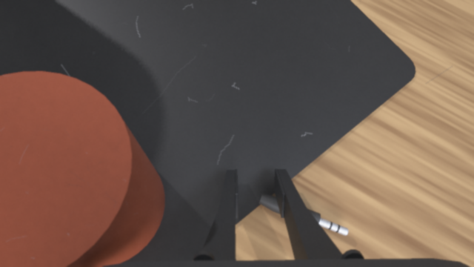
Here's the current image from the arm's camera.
hand lateral shift for the cylinder - 0.048 m left
fingertip-to-spot at (x=32, y=66) lateral offset - 0.109 m left
gripper approach distance the spot at (x=426, y=129) - 0.028 m
